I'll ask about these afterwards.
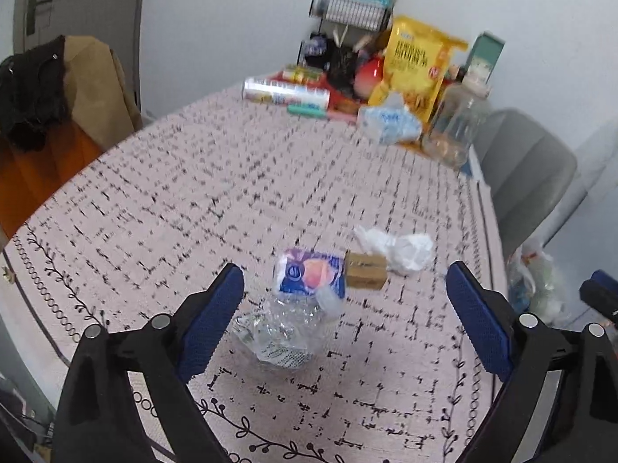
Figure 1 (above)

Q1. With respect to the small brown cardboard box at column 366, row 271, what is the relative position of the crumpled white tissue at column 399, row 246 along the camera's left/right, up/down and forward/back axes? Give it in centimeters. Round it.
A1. right by 4, up by 3 and forward by 0

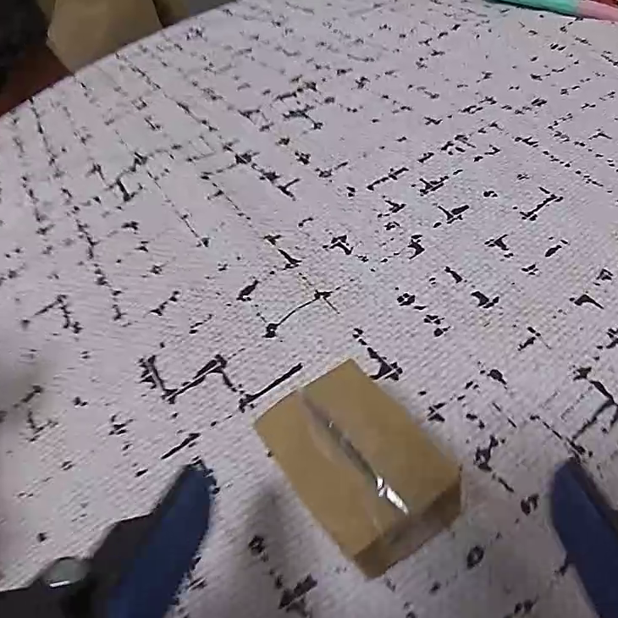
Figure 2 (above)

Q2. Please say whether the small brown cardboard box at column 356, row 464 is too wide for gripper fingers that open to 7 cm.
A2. nope

